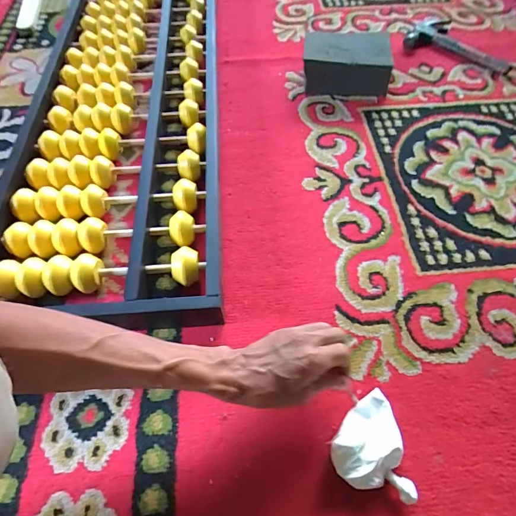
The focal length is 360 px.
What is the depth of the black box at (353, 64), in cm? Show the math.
Endpoints: (303, 64), (393, 64)
True size ≈ 16.0 cm
Apparent size = 393 - 303 = 90 px
Distance = focal length · true size / apparent size = 360 · 16.0 / 90 = 64.0 cm
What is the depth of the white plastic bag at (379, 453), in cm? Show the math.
Endpoints: (375, 388), (408, 504)
True size ≈ 12.0 cm
Apparent size = √((408 - 375)² + (504 - 388)²) = 121 px
Distance = focal length · true size / apparent size = 360 · 12.0 / 121 = 35.7 cm
